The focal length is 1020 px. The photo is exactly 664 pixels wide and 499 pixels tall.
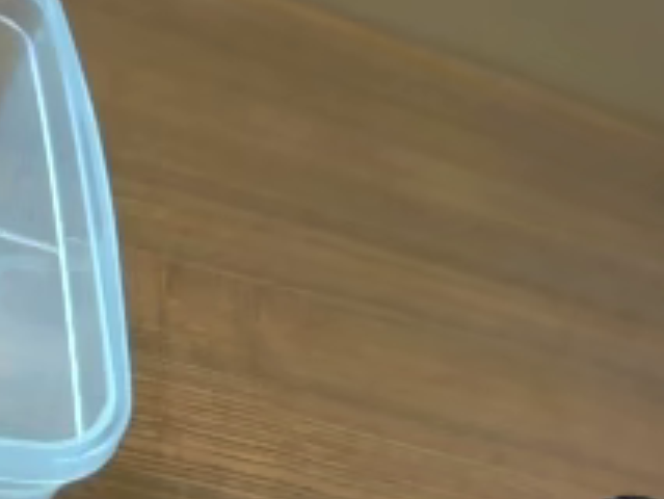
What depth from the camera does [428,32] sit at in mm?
671

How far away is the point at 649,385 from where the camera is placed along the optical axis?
1.561 ft

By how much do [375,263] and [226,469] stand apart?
150 mm

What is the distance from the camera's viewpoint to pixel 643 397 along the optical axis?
0.467m

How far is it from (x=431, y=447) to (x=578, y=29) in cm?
39.3

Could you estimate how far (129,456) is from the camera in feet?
1.013

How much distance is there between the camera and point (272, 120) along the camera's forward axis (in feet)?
1.651

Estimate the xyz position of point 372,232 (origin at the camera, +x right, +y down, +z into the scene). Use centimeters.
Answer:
(1.6, -0.8, 46.8)

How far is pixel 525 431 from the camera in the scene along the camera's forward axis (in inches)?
16.14

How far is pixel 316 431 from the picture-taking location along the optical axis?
0.356 m

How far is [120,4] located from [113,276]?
349 millimetres

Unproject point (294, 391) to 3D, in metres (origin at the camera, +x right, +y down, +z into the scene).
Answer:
(-0.015, 0.050, 0.366)

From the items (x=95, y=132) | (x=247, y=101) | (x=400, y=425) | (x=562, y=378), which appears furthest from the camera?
(x=247, y=101)

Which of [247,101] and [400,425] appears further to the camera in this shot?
[247,101]

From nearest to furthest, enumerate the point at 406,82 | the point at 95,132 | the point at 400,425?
the point at 95,132, the point at 400,425, the point at 406,82

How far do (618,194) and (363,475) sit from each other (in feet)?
1.047

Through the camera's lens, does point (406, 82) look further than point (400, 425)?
Yes

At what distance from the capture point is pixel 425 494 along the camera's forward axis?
1.178 ft

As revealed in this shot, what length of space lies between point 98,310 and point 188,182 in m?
0.233

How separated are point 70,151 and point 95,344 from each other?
6.1 cm

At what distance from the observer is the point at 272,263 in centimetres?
41.5

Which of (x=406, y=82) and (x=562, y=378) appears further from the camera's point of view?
(x=406, y=82)

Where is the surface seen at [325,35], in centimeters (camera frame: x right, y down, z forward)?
(-0.5, -12.7, 60.6)
